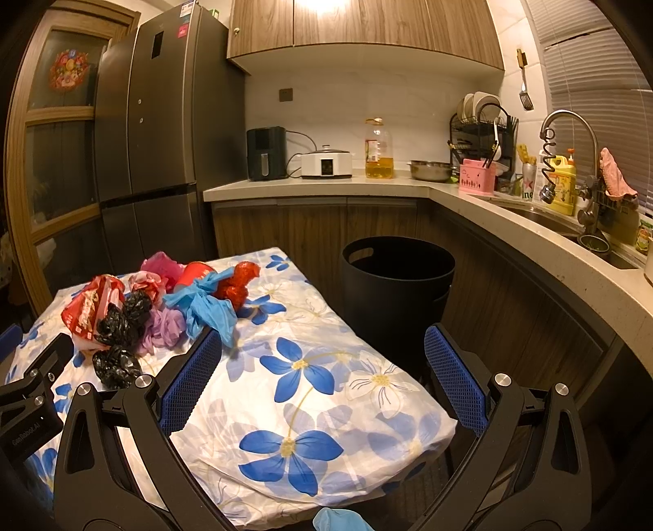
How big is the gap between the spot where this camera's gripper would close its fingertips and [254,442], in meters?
0.186

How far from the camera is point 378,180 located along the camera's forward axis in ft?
3.543

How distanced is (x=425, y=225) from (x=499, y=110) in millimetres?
800

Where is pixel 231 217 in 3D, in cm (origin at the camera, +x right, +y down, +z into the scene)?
(-40.6, -18.9, 104.0)

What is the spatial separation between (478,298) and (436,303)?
272 millimetres

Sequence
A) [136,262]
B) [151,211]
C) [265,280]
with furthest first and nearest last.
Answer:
[136,262]
[151,211]
[265,280]

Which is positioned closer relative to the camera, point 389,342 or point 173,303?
point 173,303

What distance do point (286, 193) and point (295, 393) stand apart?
836 millimetres

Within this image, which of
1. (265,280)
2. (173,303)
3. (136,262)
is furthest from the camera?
(136,262)

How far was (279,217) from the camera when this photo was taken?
3.362 ft

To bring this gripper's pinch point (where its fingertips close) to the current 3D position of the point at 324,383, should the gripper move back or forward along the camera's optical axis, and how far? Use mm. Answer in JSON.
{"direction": "forward", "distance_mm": 144}

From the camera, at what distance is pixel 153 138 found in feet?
2.578

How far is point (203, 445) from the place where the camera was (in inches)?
7.18

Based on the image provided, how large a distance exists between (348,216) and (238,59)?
105.4 cm

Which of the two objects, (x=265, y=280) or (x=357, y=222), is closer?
(x=265, y=280)

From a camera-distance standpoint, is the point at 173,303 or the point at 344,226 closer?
the point at 173,303

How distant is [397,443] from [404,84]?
5.464 ft

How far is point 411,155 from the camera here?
1.363 m

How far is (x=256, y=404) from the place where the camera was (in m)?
0.243

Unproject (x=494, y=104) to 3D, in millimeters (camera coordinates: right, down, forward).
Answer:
(860, -782, 845)

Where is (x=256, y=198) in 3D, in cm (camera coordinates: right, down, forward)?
(-28.1, -25.6, 100.1)

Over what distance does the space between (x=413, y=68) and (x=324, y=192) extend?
106.7 cm

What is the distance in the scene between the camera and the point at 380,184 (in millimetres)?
925

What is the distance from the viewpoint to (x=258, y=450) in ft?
0.636

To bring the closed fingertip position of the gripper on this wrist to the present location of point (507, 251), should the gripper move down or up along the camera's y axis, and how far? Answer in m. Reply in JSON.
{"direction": "up", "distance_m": 0.053}

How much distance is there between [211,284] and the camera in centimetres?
35.1

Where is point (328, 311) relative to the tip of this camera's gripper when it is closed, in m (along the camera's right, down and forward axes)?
(0.008, 0.056, 0.307)
